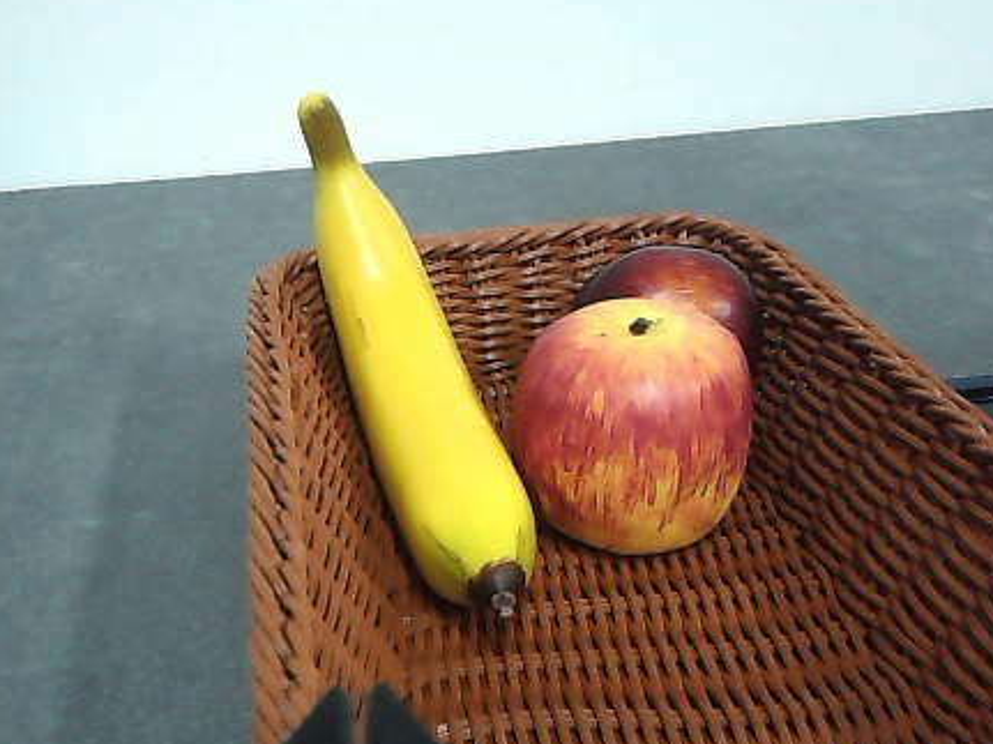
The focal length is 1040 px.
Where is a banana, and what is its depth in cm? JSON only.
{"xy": [452, 487], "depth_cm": 28.7}
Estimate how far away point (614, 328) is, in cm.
30.4
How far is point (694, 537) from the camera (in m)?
0.314
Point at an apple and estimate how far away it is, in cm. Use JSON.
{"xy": [632, 406], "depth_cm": 28.9}
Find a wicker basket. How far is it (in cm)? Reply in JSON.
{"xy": [807, 712], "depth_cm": 26.6}
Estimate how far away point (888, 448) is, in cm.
29.6
